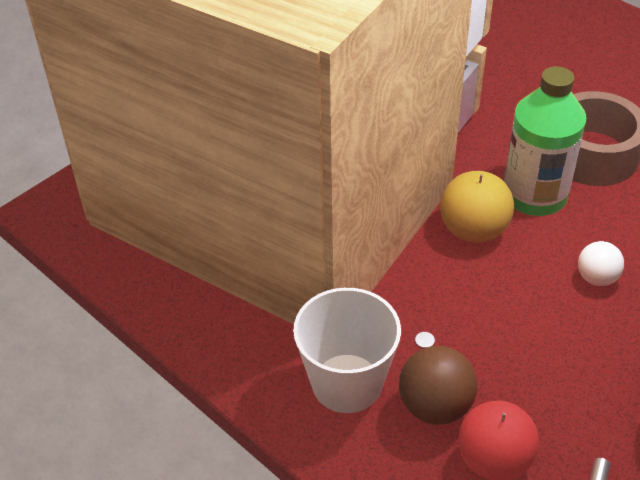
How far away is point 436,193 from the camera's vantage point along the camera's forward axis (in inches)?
40.07

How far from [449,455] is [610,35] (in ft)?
2.11

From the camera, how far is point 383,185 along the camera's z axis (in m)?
0.87

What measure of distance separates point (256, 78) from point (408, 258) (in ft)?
1.05

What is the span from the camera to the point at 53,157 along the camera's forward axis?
8.033 ft

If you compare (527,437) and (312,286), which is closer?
(527,437)

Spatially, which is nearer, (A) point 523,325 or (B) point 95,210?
(A) point 523,325

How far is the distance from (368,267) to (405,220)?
0.236 ft

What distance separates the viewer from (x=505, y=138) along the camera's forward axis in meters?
1.11

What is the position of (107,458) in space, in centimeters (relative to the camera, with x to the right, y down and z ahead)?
(-40.3, 41.4, 186.9)

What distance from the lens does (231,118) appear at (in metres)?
0.78

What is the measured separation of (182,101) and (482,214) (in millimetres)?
321

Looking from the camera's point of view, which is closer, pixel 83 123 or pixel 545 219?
pixel 83 123

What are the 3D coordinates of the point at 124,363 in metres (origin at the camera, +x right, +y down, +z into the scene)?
(-0.400, 0.253, 2.018)

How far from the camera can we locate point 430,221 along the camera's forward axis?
102.1 centimetres

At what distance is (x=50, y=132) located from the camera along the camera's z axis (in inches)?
98.93

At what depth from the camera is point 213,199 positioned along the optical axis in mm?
869

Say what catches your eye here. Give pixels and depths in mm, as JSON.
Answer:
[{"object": "ball", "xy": [601, 263], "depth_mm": 927}, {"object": "bottle", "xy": [545, 145], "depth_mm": 953}]
